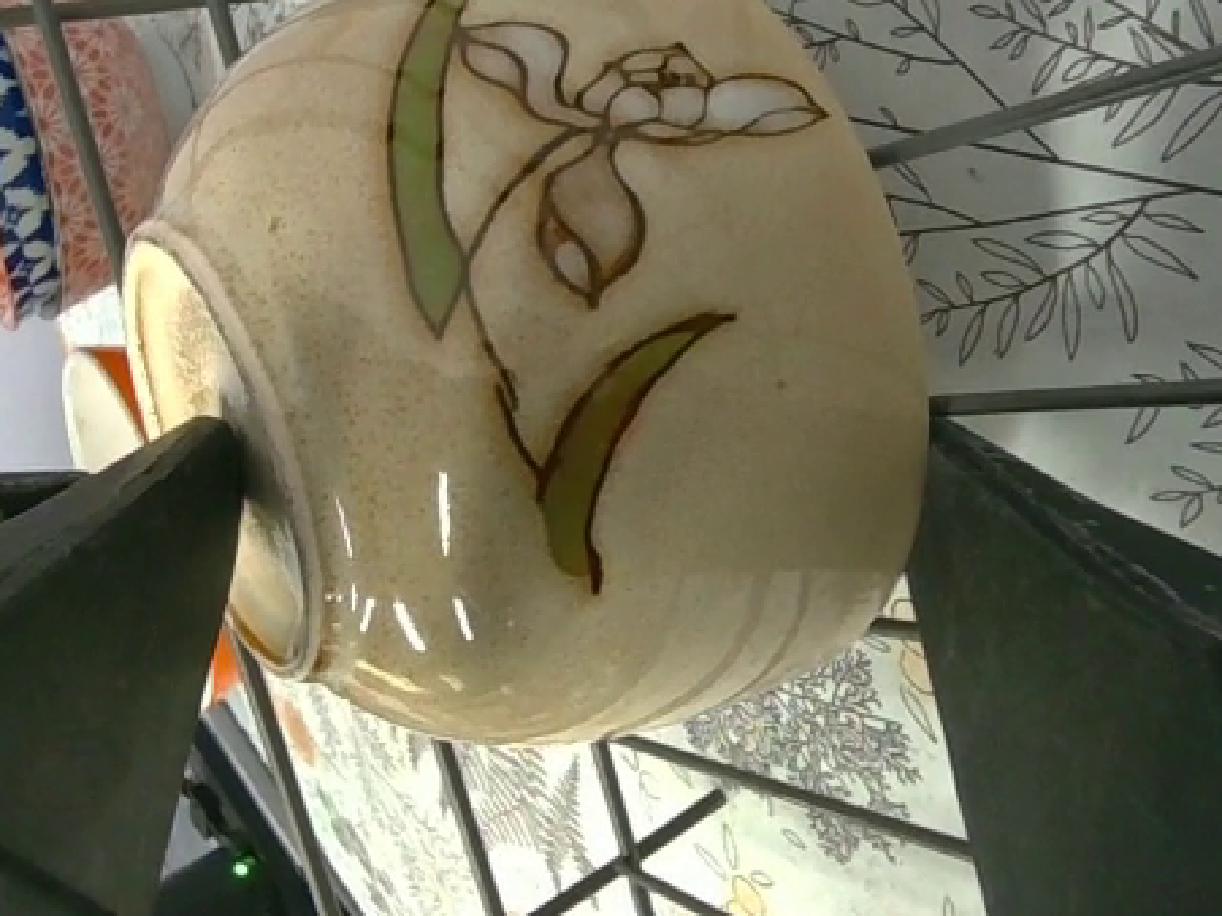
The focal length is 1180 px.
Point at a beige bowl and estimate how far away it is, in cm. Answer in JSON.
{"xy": [513, 280], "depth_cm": 11.2}
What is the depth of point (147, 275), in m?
0.141
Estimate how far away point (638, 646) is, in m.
0.119
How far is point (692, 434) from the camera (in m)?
0.115
